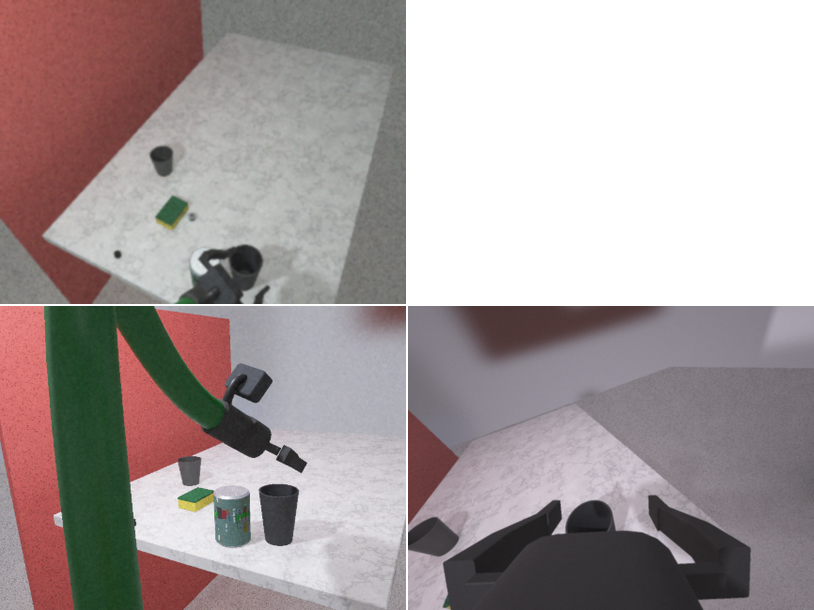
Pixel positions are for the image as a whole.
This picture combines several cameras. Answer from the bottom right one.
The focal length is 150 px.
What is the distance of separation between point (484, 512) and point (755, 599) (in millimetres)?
1255

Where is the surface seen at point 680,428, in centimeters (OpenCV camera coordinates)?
(95.3, -40.5, 209.3)

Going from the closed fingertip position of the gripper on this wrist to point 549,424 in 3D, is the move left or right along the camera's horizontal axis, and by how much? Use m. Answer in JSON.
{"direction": "left", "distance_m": 0.395}

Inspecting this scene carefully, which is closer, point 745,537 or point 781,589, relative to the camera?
point 781,589

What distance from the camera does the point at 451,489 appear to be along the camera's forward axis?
629mm

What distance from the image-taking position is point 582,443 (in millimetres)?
679

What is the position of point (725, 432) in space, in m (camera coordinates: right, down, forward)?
(1.350, -0.295, 1.798)

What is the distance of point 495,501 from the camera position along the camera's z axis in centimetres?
50.3

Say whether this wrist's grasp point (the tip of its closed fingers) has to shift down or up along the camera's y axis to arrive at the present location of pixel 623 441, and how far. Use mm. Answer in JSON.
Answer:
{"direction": "up", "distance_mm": 279}

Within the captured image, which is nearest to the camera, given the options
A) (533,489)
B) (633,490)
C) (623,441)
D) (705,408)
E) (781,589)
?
(633,490)

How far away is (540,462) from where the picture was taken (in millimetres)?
638

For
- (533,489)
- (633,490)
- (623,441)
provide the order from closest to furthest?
1. (633,490)
2. (533,489)
3. (623,441)

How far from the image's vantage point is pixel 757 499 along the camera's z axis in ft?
3.668

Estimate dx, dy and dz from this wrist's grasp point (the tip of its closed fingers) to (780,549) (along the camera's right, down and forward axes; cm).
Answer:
(97.3, 47.4, 71.7)

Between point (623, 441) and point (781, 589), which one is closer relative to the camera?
point (781, 589)

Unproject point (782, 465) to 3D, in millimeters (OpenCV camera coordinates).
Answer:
(1453, 62, 1292)

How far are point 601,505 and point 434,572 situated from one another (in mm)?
442

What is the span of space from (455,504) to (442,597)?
0.337 m

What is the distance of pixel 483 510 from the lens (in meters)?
0.486

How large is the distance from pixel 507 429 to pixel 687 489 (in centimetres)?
151.1

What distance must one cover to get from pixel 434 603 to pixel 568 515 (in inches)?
11.48

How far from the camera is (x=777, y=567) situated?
2.685ft

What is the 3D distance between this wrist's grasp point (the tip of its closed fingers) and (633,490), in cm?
26.6

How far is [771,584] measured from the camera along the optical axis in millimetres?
773

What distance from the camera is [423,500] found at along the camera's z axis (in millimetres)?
745

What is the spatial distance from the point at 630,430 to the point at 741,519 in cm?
169.1
